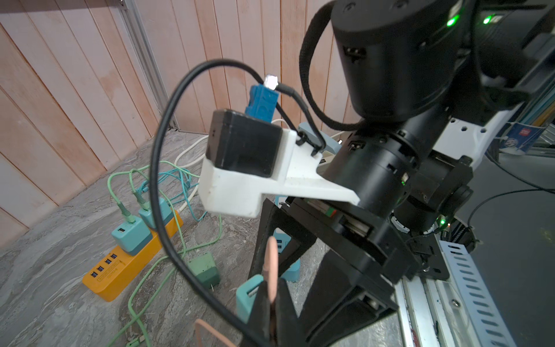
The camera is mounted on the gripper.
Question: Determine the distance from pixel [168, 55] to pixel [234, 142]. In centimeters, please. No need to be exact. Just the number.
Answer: 71

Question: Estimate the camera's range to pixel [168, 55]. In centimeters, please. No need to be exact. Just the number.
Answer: 61

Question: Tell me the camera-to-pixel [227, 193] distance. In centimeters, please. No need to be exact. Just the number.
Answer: 8

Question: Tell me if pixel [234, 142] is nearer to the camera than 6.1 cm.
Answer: no

